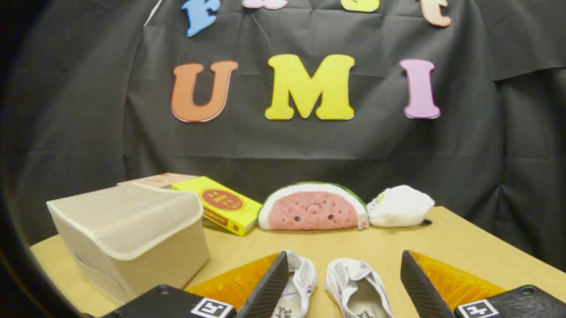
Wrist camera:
Estimate depth: the table at column 506, row 261.
26.5 cm
Tell me the distance from the viewpoint to the spot at pixel column 167, row 214.
35.5 cm
what depth is the yellow box at column 220, row 203 at
64.2 cm
What's the depth to the watermelon-slice plush at column 312, row 208?
59.2 cm
Give the depth of the white pouch at column 400, row 206 relative to the camera.
55.3 cm
Need the farther of the spot at pixel column 329, row 31 and the spot at pixel column 527, row 230 from the camera.
The spot at pixel column 329, row 31
What's the additional depth of the spot at pixel column 530, row 109 compared with the spot at pixel column 345, row 289?
23.7 cm
Work out how far the spot at pixel column 398, row 252 is from the camera's viewpoint.
43.4 cm
